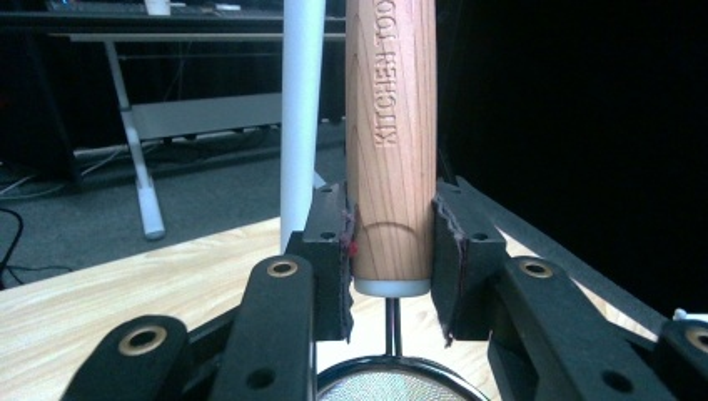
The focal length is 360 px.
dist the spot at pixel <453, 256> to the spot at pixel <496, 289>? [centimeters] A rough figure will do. The distance is about 1 centimeter.
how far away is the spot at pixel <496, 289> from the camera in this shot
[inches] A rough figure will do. Somewhere near 3 inches.
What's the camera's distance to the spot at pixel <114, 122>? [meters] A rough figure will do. Looks like 1.65 meters.
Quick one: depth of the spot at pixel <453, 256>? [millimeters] That's 80 millimeters.
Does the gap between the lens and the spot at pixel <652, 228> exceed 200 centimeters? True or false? False.
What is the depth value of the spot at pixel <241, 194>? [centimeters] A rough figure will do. Close to 154 centimeters.
